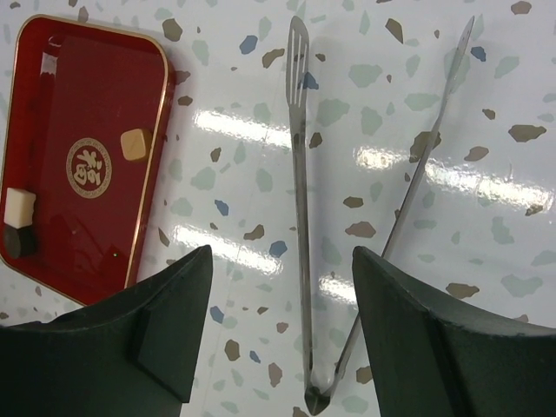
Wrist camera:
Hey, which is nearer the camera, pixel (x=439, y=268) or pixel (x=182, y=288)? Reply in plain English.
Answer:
Pixel (x=182, y=288) is closest.
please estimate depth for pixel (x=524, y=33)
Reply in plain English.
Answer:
Pixel (x=524, y=33) sits about 202 millimetres away.
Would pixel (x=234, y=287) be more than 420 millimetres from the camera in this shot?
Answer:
no
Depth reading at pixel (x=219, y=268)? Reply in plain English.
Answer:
The camera is 284 millimetres from pixel (x=219, y=268).
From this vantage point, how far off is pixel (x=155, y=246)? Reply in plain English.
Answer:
Maybe 302 millimetres.
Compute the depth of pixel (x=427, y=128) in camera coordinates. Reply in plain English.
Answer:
Its depth is about 224 millimetres.
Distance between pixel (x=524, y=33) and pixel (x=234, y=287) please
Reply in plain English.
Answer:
Close to 262 millimetres.
